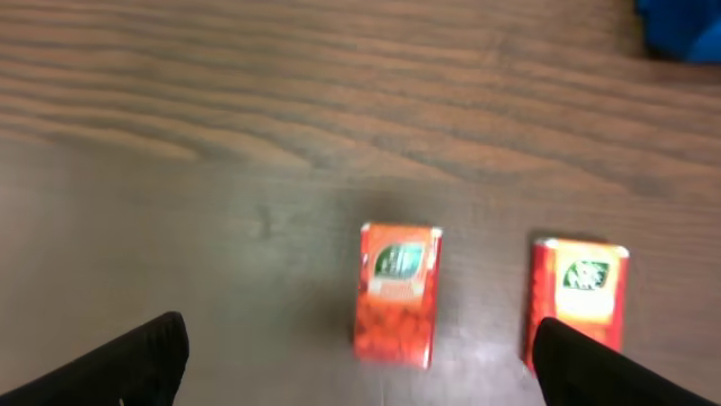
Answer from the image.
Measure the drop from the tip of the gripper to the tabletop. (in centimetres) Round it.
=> 9 cm.
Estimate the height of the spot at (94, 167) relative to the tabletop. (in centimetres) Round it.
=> 0 cm.
